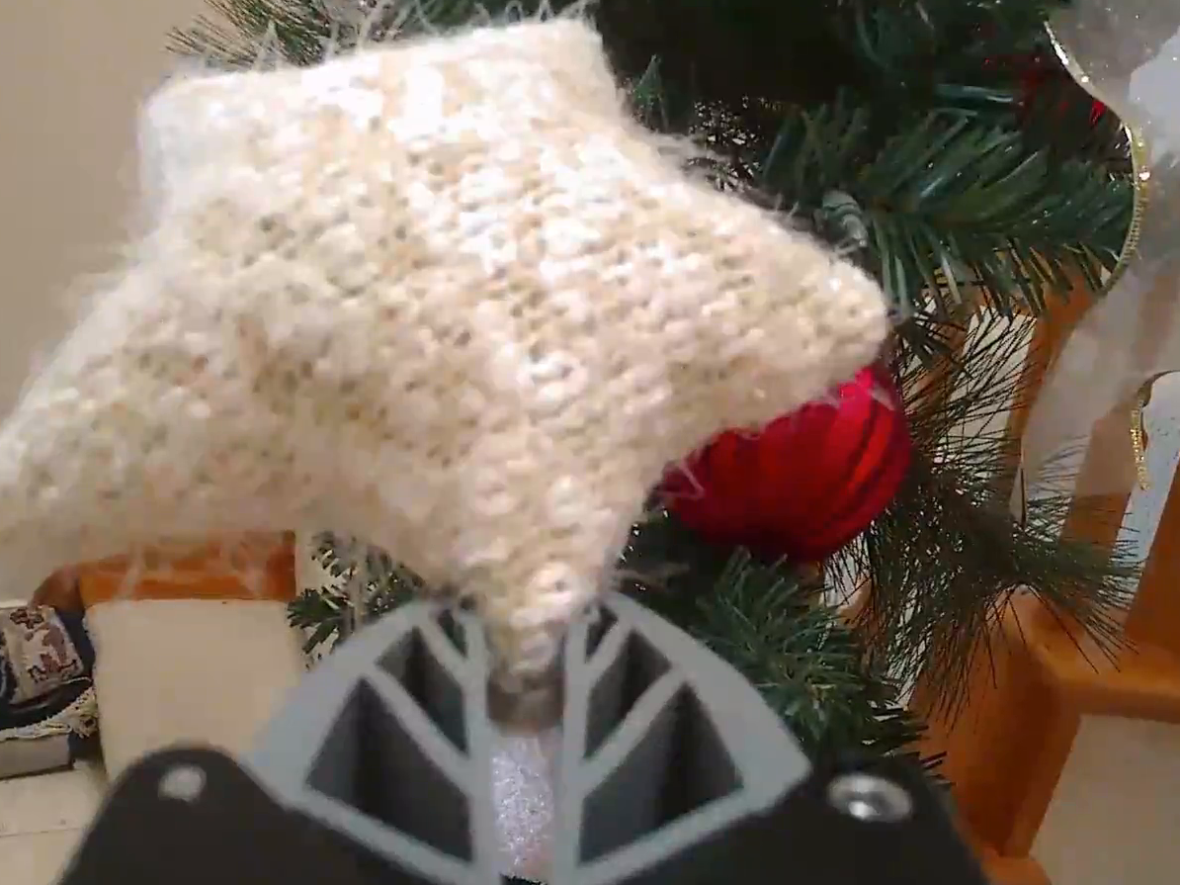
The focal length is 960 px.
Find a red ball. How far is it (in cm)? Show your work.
Position in the image: (798, 486)
Endpoints: (696, 531), (909, 433)
Size in the image = sqrt((909 - 696)^2 + (531 - 433)^2) = 234 px
True size: about 6.4 cm
Depth = focal length * true size / size in the image = 960 * 6.4 / 234 = 26.3 cm
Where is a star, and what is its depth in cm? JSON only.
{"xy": [428, 309], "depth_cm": 11.7}
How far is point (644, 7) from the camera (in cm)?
29.2
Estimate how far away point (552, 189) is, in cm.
12.5
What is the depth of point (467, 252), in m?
0.120
